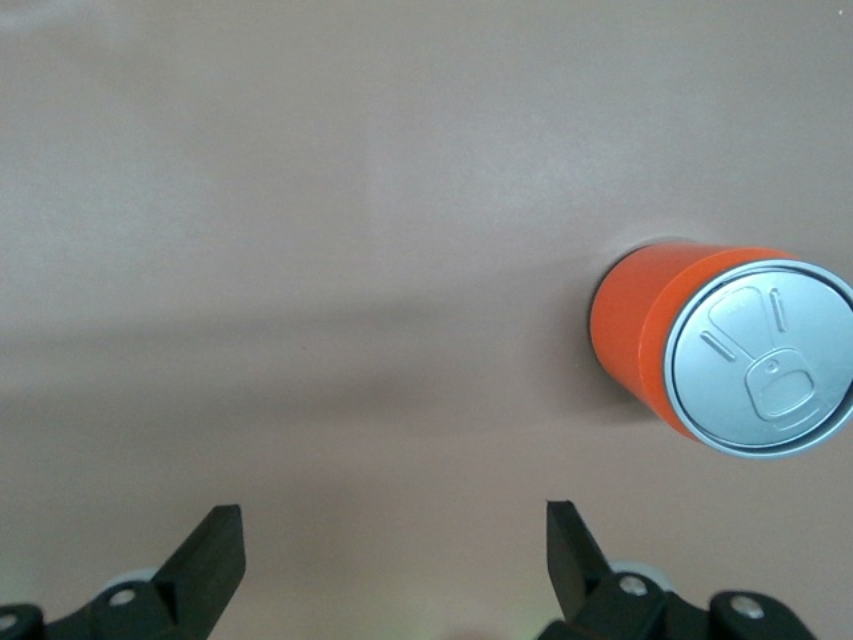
Find how much the orange can is above or below the end effector axis, per the wrist camera. Round it. Write numbers in words. Up: two centimetres.
What's the forward offset of the orange can from the fingertips along the tool axis? Round it. Write numbers in words. Twenty-four centimetres.
The orange can is to the right of the end effector, true? Yes.
